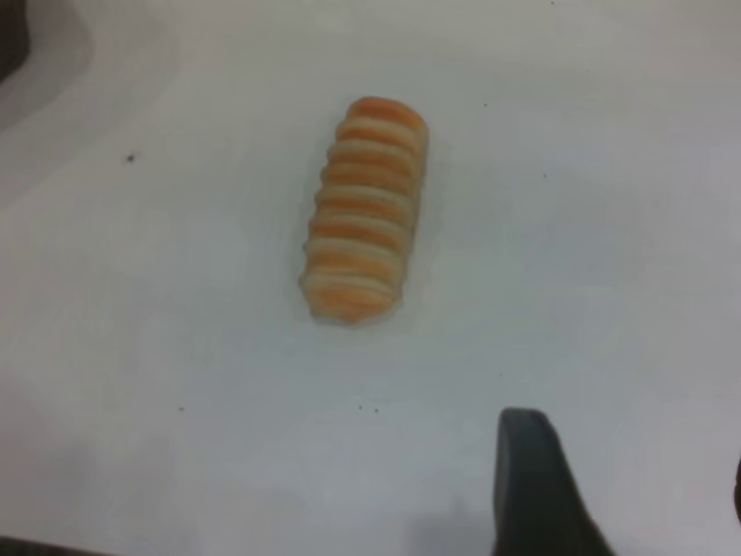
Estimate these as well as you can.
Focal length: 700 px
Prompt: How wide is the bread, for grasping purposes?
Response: 6.3 centimetres

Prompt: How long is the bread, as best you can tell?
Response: 14.1 centimetres

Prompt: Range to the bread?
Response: 41.2 centimetres

